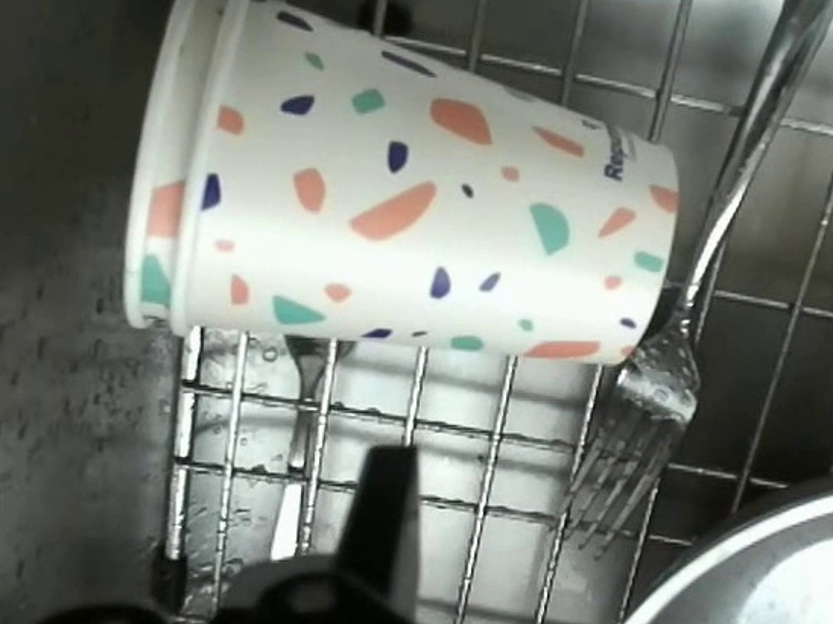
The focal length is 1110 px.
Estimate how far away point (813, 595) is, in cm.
36.6
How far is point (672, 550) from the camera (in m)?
0.377
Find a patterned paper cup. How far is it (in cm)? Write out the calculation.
Location: (427, 214)
Edges: (196, 158), (676, 202)
Apparent size = sqrt((676 - 196)^2 + (202 - 158)^2) = 482 px
Real size ≈ 11.1 cm
Distance from the camera = focal length * real size / apparent size = 1110 * 11.1 / 482 = 25.6 cm
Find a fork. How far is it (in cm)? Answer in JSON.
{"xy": [657, 384], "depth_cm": 34.1}
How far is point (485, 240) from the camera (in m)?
0.252
